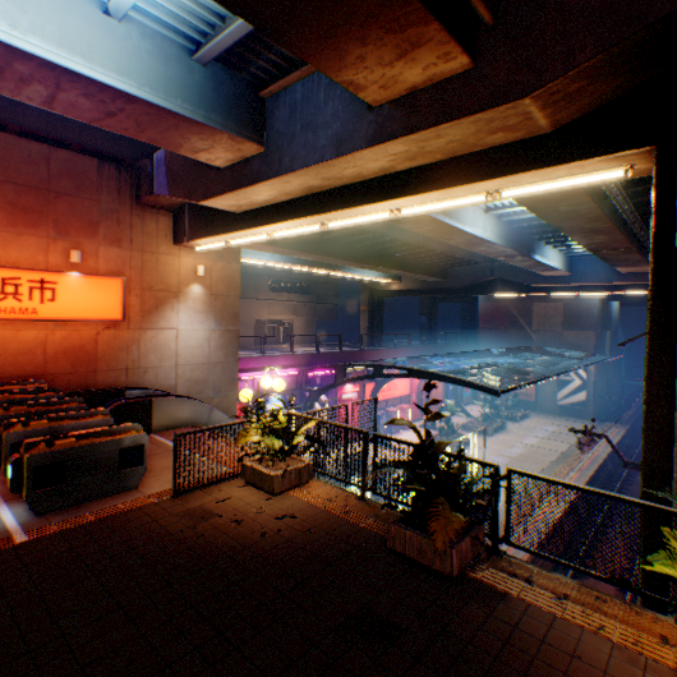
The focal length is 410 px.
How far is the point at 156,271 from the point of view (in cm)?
1588

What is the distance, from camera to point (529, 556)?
17.8 metres

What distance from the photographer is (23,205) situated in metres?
12.6

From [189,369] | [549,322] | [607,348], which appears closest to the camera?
[189,369]

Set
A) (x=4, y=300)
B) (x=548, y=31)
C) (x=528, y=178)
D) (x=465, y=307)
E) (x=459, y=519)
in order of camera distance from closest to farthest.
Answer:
(x=459, y=519) < (x=548, y=31) < (x=528, y=178) < (x=4, y=300) < (x=465, y=307)

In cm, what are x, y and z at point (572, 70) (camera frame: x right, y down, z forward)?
(329, -377, 563)

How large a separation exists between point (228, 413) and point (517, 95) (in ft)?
54.1

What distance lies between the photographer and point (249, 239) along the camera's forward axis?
14.1 m

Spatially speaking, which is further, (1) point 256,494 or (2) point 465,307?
(2) point 465,307

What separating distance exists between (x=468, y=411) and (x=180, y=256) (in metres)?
34.0

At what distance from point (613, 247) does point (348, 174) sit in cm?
1915

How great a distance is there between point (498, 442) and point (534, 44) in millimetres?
31864

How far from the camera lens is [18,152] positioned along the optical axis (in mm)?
12427

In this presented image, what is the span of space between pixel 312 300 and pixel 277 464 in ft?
163

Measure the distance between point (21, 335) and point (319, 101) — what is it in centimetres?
1163

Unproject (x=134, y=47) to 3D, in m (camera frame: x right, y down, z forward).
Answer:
(-3.96, -5.65, 7.67)

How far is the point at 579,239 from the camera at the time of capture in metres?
20.1

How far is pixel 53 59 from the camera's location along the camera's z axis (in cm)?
672

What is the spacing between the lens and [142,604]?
4.91 metres

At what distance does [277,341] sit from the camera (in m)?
55.8

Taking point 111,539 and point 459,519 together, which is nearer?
point 459,519

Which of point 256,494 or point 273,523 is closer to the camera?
point 273,523

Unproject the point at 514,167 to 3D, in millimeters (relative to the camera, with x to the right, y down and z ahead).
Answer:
(3276, -3204, 7548)
